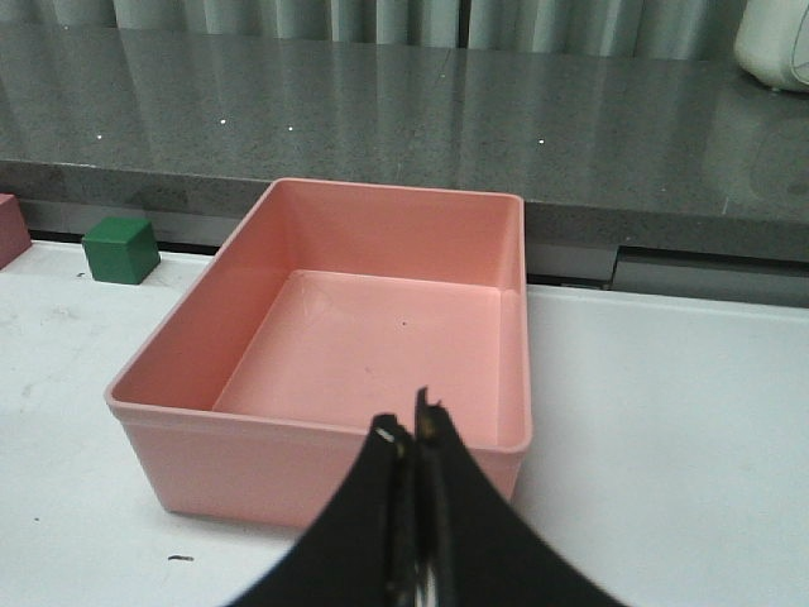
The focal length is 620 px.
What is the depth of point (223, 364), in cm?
49.4
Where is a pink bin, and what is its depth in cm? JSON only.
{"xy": [352, 296], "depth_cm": 60.7}
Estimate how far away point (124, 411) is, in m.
0.345
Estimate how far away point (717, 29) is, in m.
1.053
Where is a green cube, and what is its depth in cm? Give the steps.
Pixel: (121, 253)
Edge pixels: (121, 218), (121, 282)
Size in pixels = 282 - 218 = 64 px
Physical size ≈ 6.6 cm
Distance from the camera = focal length · physical size / size in pixels = 620 · 6.6 / 64 = 63.9 cm
